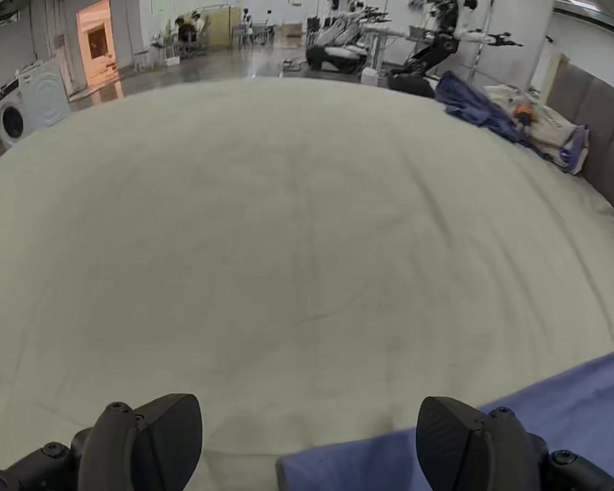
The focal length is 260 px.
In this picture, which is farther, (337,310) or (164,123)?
(164,123)

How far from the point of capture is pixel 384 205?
0.741 ft

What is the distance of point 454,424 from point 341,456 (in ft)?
0.179

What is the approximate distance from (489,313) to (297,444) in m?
0.153

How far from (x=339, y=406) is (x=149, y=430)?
0.086 metres

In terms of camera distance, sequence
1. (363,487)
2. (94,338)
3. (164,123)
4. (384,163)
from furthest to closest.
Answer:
(164,123) > (384,163) > (94,338) > (363,487)

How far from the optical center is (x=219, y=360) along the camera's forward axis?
121mm

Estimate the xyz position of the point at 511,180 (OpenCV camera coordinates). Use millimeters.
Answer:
(315, -113, 324)

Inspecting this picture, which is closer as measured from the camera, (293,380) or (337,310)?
(293,380)

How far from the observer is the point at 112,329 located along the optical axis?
0.125 meters

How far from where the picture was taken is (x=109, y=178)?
0.246 meters

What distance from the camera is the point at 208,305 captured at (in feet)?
0.472

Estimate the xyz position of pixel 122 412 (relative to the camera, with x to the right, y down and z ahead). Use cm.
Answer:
(-6.1, 5.2, 5.9)

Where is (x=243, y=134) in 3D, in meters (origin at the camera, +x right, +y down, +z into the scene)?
(-0.082, -0.145, 0.318)

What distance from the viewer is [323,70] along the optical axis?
3163mm

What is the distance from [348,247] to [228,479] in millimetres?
158

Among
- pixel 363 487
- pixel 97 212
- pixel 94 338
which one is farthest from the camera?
pixel 97 212

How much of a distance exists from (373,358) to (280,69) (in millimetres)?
4080

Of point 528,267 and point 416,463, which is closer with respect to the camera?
point 416,463

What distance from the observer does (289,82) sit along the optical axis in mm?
575

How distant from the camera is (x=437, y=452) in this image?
6.7 centimetres

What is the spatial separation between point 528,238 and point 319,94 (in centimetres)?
46.2

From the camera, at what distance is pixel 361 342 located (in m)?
0.134
